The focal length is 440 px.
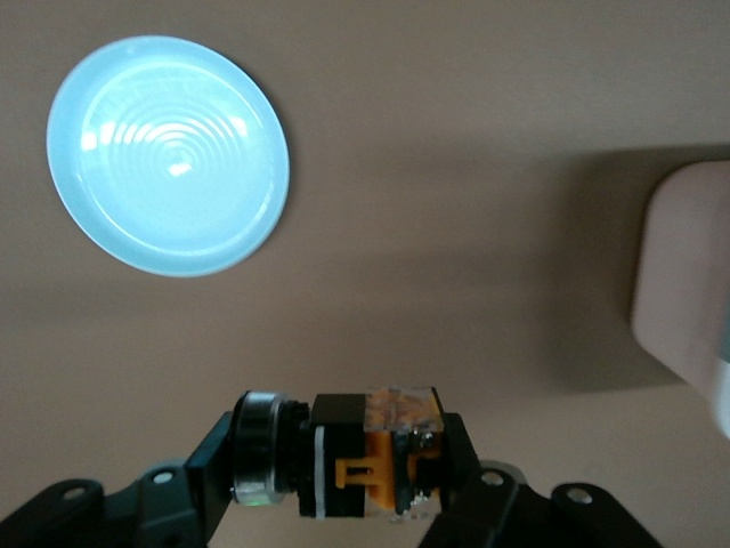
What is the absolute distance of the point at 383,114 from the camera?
37.4 centimetres

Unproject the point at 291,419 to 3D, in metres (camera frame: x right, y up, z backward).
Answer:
(-0.023, -0.042, -0.133)

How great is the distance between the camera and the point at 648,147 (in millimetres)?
408

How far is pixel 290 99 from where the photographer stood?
0.36 m

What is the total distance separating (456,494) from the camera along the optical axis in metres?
0.12

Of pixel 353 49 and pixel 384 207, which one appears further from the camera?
pixel 384 207

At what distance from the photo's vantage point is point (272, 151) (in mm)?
359

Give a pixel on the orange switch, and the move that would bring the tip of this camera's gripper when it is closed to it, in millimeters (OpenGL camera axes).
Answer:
(371, 454), offset (11, 12, 39)

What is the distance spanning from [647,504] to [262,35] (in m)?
0.67

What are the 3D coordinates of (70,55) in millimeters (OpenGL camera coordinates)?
(-228, 171, -335)

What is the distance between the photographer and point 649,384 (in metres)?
0.49

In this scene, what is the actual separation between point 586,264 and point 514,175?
0.12 m

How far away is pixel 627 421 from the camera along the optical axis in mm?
502

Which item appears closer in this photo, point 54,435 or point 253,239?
point 253,239

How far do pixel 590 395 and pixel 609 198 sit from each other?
0.22 metres

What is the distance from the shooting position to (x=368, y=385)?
17.70 inches

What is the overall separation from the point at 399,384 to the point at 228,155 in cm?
27.1

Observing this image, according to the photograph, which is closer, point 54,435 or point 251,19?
point 251,19
